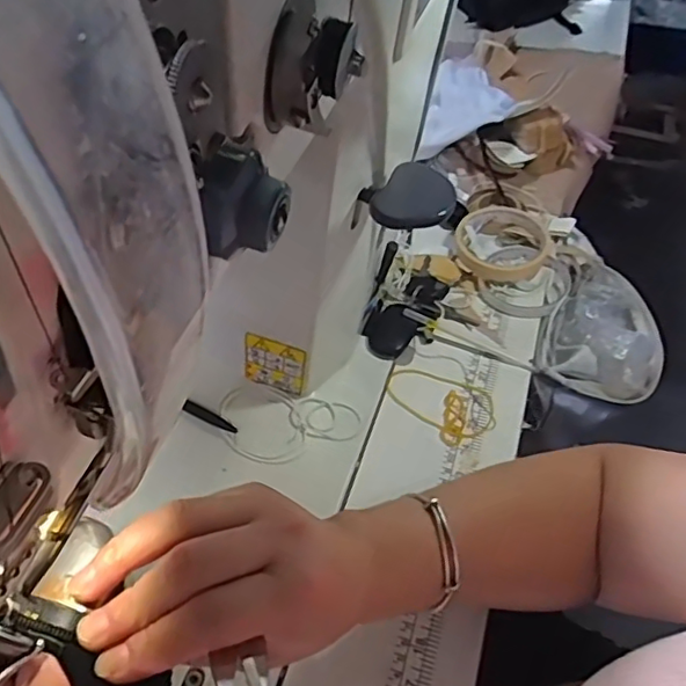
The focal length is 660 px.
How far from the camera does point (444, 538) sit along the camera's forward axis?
0.343m

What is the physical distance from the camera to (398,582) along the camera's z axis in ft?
1.041

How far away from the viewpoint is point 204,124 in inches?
6.32

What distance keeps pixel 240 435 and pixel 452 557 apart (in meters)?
0.215

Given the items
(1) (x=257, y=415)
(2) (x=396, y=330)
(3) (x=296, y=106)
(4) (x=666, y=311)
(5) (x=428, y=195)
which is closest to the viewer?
(3) (x=296, y=106)

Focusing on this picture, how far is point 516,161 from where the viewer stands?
0.713 meters

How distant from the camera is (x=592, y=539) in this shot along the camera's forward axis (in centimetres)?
37.5

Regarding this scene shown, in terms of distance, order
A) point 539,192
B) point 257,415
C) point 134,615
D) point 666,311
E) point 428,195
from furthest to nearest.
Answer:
point 666,311 → point 539,192 → point 257,415 → point 428,195 → point 134,615

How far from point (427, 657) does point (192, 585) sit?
22.8cm

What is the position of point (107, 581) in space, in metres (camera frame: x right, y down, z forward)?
(-0.090, 0.090, 0.250)

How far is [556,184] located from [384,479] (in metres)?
0.414

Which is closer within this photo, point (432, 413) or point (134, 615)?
point (134, 615)

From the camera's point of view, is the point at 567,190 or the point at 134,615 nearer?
the point at 134,615

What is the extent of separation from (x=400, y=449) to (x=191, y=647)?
29.5 centimetres

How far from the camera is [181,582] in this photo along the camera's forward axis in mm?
238

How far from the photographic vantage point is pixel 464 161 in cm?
74.3

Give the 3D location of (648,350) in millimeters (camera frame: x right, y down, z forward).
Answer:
(272, 7, 587)

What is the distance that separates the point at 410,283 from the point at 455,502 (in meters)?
0.269

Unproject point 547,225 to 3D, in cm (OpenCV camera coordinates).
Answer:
(20.3, -11.7, 65.4)

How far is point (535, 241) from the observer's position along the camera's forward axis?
2.120 ft

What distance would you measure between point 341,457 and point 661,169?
5.937ft

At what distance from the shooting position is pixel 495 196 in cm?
68.0
